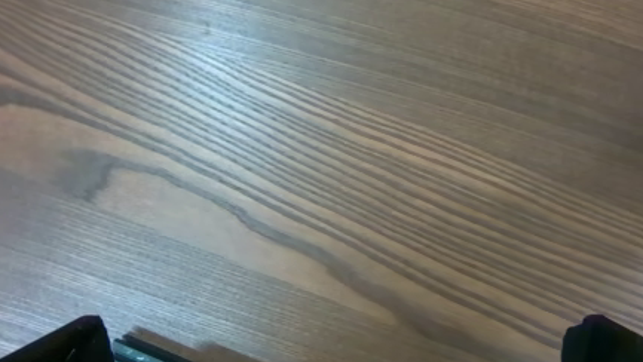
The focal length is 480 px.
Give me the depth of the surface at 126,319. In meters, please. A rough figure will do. Its depth is about 0.39 m.
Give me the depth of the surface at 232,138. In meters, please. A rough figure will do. Its depth is about 0.39 m.
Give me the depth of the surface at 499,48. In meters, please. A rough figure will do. Its depth is about 0.38 m.
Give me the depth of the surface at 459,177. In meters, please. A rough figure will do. Its depth is about 0.37 m.
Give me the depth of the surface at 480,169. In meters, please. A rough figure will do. Its depth is about 0.37 m.
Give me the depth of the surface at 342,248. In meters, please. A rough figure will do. Its depth is about 0.38 m.
